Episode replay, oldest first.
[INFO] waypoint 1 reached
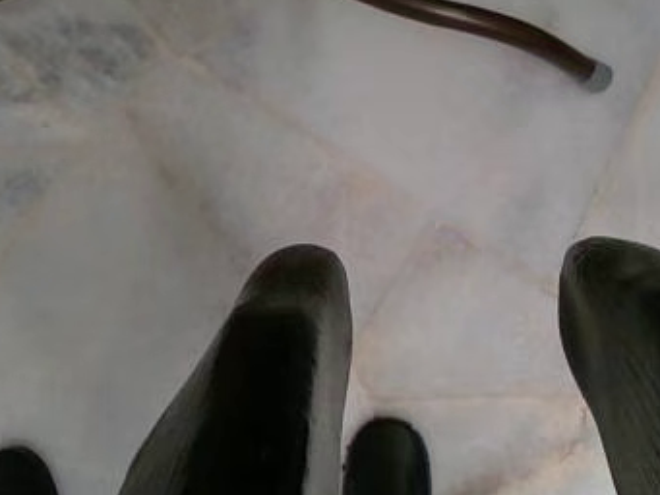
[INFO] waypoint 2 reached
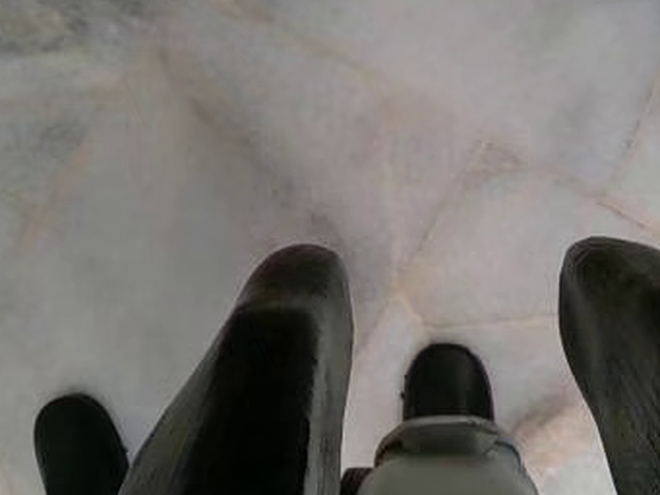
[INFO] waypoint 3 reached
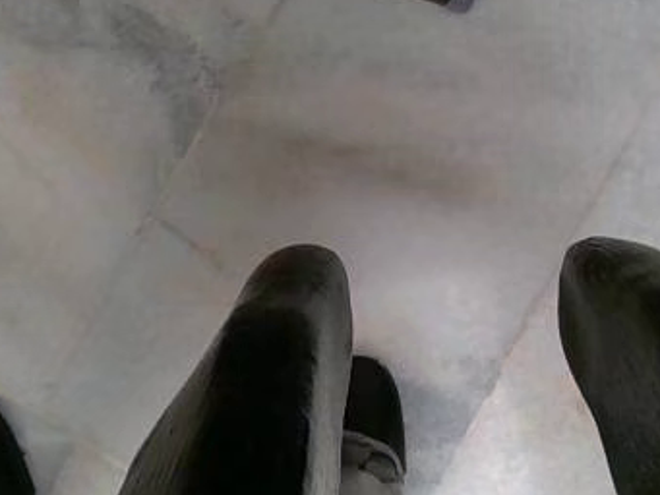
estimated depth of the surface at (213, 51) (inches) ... 27.5
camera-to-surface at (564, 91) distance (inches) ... 26.5
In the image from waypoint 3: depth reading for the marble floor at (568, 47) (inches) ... 26.6
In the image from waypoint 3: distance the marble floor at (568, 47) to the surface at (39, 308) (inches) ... 20.2
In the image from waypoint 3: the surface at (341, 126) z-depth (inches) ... 26.9
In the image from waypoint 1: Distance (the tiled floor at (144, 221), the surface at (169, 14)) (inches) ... 7.8
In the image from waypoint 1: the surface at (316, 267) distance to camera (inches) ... 3.6
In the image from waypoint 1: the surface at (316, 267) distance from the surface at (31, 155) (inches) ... 27.8
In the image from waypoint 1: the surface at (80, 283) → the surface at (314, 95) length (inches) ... 10.6
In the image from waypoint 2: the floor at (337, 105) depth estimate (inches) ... 26.8
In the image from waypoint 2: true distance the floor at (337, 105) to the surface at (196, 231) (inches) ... 6.5
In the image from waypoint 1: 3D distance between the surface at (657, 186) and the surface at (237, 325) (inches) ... 26.4
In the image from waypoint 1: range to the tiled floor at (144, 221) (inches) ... 28.1
